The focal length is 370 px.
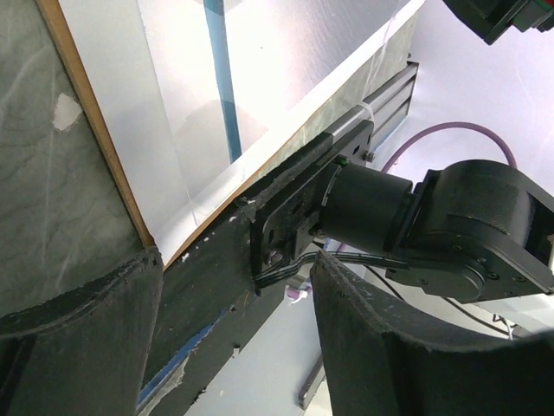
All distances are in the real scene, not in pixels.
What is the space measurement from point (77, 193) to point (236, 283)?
134 millimetres

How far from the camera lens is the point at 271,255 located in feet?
0.80

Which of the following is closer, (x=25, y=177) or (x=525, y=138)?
(x=25, y=177)

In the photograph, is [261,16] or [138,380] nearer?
[138,380]

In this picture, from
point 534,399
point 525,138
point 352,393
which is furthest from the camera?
point 525,138

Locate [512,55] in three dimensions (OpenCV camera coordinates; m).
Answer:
(0.267, -0.174, 0.442)

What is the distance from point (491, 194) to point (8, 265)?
0.803 feet

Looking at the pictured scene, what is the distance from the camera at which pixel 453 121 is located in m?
0.51

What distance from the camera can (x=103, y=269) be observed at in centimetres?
13.4

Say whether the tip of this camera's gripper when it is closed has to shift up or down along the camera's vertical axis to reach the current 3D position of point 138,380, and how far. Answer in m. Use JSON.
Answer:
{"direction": "down", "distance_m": 0.035}

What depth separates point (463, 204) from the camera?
232 mm

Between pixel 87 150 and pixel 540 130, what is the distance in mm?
519

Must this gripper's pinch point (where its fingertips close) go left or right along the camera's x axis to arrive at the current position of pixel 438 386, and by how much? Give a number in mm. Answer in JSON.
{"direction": "right", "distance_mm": 39}

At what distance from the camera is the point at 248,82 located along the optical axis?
0.565ft

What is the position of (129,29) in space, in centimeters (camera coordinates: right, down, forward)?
(-4.4, -5.4, 10.9)

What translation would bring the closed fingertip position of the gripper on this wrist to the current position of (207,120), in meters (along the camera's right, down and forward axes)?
(-0.013, -0.055, 0.006)

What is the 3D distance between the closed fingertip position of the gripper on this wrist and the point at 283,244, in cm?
11.1

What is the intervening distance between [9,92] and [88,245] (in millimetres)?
56

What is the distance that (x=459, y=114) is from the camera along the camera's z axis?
50.3 cm

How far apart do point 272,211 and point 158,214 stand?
3.64 inches

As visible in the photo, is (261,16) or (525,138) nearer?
(261,16)

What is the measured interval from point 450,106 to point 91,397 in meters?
0.53

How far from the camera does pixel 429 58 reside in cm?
48.4

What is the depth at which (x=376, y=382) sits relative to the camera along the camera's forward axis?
0.07 metres

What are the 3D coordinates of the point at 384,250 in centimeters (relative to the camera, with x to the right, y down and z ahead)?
(7.4, 3.0, 26.5)

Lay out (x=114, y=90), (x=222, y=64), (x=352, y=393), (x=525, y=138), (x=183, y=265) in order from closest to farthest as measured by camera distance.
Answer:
(x=352, y=393) < (x=114, y=90) < (x=222, y=64) < (x=183, y=265) < (x=525, y=138)

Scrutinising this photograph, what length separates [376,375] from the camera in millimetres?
72
